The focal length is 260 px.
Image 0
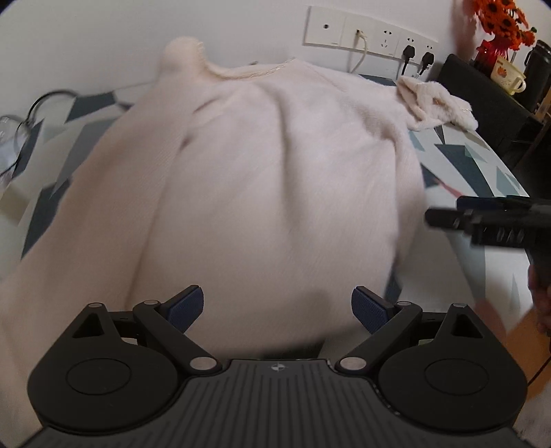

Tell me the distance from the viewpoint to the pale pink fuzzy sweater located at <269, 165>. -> 10.7 inches
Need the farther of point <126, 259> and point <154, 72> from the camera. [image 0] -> point <154, 72>
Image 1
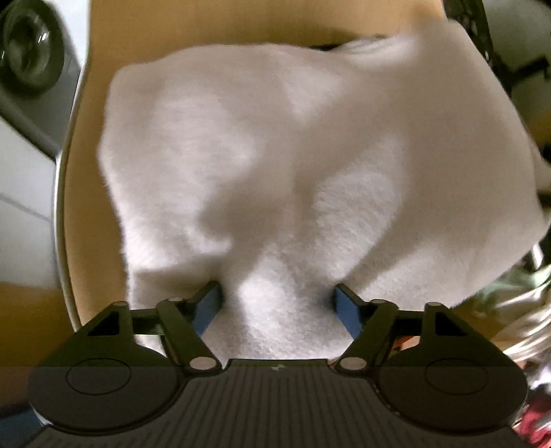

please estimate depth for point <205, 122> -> 4.7 inches
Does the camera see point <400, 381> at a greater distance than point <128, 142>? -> no
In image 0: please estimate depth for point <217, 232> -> 8.6 inches
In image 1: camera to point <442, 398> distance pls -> 1.5 inches
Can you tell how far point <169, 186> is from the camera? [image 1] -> 4.6 inches
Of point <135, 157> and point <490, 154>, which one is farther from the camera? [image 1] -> point <490, 154>
